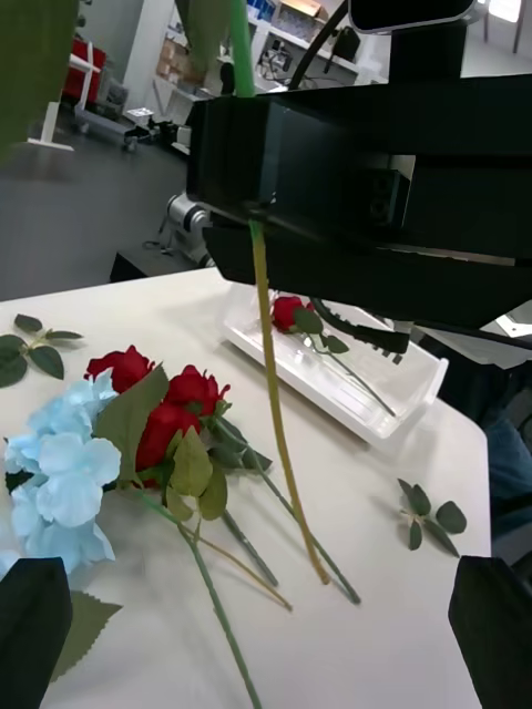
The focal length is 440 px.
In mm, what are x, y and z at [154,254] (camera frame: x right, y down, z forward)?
(-637, -590, 2540)

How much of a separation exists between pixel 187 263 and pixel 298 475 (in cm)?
222.4

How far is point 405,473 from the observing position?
66.7 centimetres

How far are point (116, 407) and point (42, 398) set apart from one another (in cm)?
19.7

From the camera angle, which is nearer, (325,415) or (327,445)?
(327,445)

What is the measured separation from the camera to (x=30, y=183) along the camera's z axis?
3.164 meters

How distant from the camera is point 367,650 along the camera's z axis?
1.298 ft

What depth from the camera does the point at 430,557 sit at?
0.537m

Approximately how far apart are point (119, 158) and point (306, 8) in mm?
2871

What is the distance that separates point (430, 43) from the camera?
15.2cm

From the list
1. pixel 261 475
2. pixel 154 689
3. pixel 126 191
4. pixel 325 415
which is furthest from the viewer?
pixel 126 191

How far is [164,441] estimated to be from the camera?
0.416 m

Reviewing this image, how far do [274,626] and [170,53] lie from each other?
24.276ft

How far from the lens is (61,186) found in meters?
3.389

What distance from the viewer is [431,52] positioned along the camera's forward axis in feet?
0.501

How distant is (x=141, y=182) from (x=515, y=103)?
16.084 feet

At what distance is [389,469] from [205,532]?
0.341 m

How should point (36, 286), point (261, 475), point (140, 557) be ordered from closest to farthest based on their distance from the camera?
1. point (140, 557)
2. point (261, 475)
3. point (36, 286)

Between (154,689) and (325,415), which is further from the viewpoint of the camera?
(325,415)

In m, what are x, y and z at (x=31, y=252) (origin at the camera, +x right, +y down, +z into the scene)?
(-1.272, -0.565, 2.367)

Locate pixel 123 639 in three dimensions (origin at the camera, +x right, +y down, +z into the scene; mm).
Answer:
(-104, 211, 318)

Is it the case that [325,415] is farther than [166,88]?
No

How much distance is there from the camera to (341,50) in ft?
16.789
